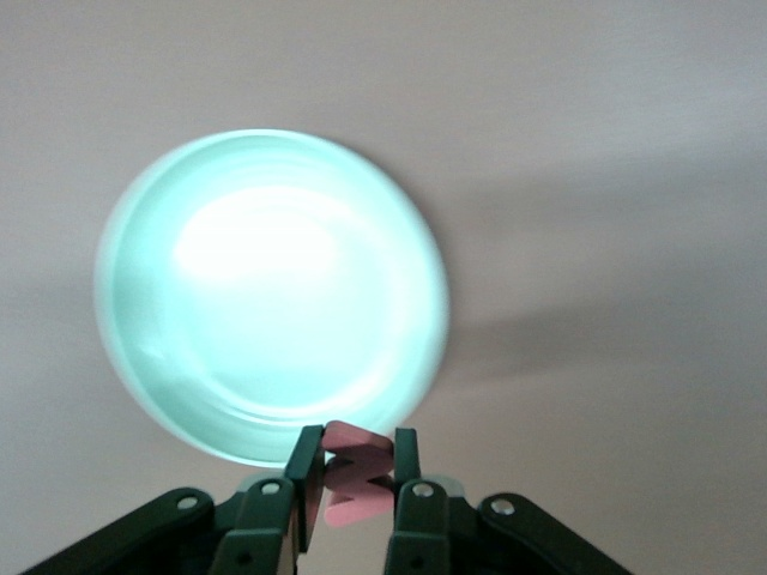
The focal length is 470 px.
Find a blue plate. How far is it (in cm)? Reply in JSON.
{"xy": [272, 286], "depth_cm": 28.8}
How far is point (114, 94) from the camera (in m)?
0.279
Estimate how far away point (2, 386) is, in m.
0.319
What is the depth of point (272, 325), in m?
0.292
